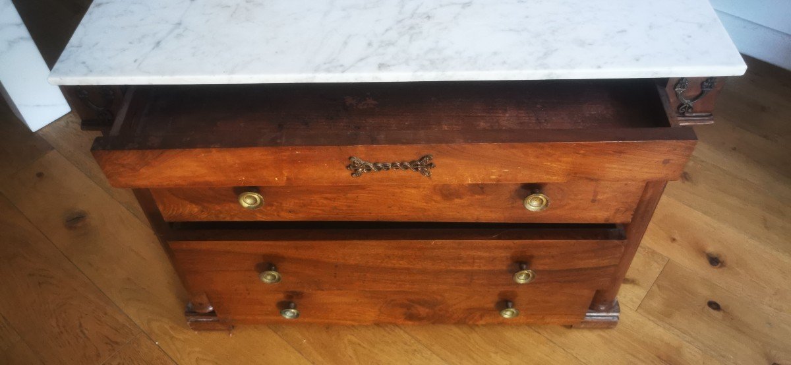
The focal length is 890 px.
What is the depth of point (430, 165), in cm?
126.2
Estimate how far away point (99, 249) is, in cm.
188.8
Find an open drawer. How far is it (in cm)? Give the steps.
Position in the image: (391, 136)
Endpoints: (97, 141), (691, 131)
Size in the image = sqrt((691 - 97)^2 + (141 - 131)^2) = 594 px
Physical size: about 86.6 cm
Distance from the camera = focal length * physical size / size in the image = 890 * 86.6 / 594 = 129.8 cm
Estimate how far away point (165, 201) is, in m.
1.39
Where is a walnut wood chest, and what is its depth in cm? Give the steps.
Position in the image: (399, 193)
Endpoints: (115, 183), (679, 173)
Size in the image = sqrt((679 - 115)^2 + (183 - 173)^2) = 564 px
Physical size: about 88.4 cm
Distance from the camera = focal length * physical size / size in the image = 890 * 88.4 / 564 = 139.5 cm
